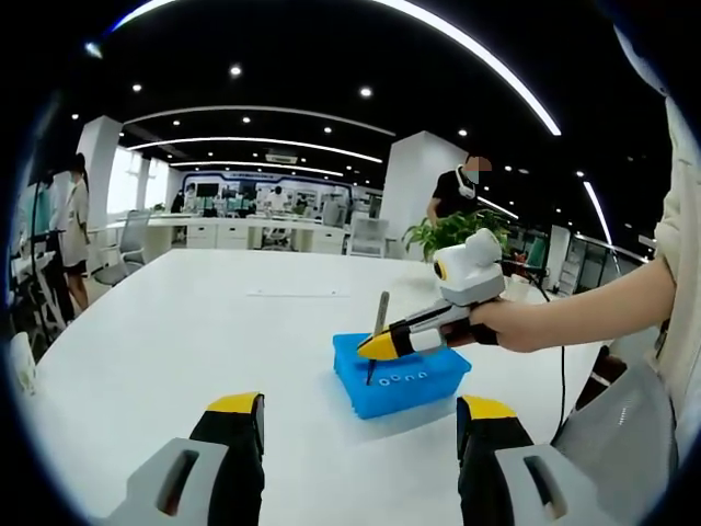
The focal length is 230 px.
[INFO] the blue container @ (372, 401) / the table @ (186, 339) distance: 32 centimeters
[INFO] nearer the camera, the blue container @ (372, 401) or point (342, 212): the blue container @ (372, 401)
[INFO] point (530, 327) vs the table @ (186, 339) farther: the table @ (186, 339)
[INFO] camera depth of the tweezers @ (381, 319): 26 centimeters
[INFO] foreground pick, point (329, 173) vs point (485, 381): point (485, 381)
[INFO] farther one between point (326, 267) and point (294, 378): point (326, 267)
